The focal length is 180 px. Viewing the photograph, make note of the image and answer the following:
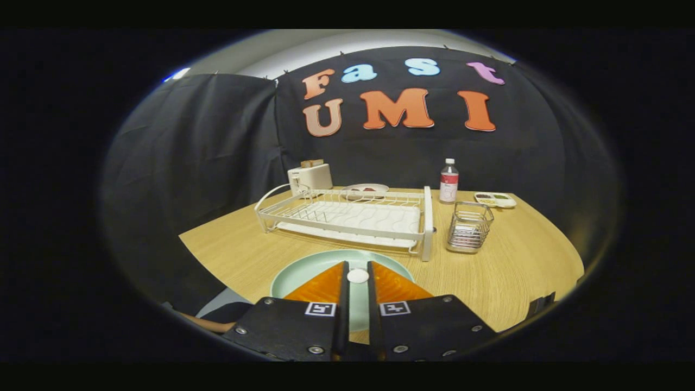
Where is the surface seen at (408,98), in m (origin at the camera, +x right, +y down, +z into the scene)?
(0.260, -0.560, 0.664)

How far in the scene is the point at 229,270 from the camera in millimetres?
289

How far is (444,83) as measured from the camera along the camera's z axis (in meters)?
0.56

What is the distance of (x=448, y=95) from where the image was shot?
1.912ft

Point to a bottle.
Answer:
(448, 182)

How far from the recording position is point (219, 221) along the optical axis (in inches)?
21.44

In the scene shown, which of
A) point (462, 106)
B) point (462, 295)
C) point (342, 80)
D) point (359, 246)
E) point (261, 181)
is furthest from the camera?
point (261, 181)

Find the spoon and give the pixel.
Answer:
[357,276]

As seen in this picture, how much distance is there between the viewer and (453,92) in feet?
1.84

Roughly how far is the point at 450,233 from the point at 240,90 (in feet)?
4.43

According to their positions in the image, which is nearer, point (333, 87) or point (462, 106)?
point (462, 106)

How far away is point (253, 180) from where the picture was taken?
1013 mm

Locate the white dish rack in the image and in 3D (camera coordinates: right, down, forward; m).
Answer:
[347, 217], at (-0.015, 0.050, 0.519)

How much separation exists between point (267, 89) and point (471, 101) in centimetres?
124.8

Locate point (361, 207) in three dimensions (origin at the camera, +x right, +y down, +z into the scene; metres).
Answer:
(0.028, 0.017, 0.584)

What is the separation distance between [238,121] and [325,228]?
3.305 ft

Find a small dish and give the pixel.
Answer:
[364,189]

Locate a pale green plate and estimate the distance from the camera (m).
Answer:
(304, 269), 0.298 m

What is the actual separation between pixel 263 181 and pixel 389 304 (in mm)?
1177

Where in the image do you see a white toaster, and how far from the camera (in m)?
(310, 176), 0.709 m

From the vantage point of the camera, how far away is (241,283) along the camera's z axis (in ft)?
0.84

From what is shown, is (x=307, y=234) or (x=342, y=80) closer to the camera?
(x=307, y=234)

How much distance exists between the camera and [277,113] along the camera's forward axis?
987 millimetres
